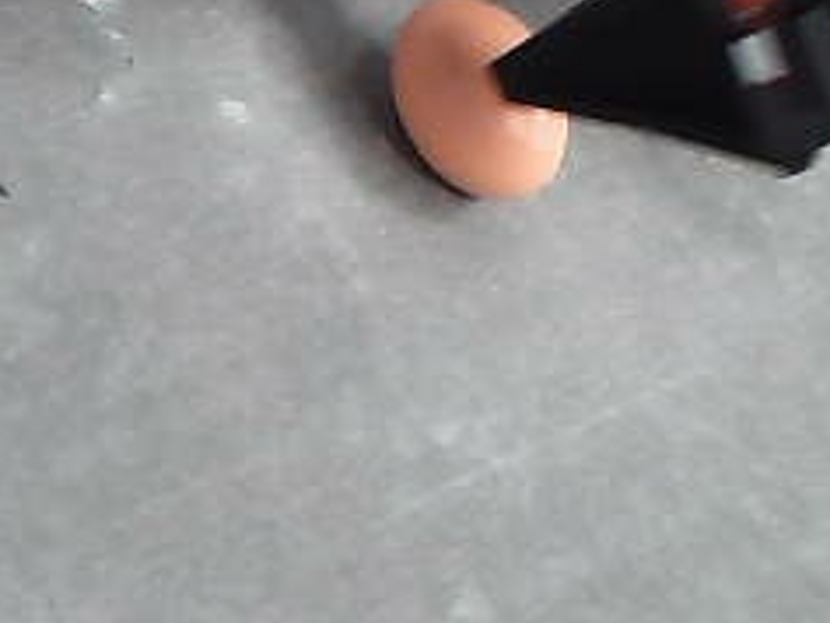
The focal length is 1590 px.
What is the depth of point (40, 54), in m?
0.400
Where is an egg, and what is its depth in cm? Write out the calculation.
Position in the image: (492, 145)
Edge pixels: (433, 0), (516, 197)
Size in pixels = √((516 - 433)² + (197 - 0)²) = 214 px
Real size ≈ 5.8 cm
Distance = focal length · real size / size in pixels = 1590 · 5.8 / 214 = 43.1 cm
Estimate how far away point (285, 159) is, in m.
0.421
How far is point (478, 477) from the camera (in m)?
0.401
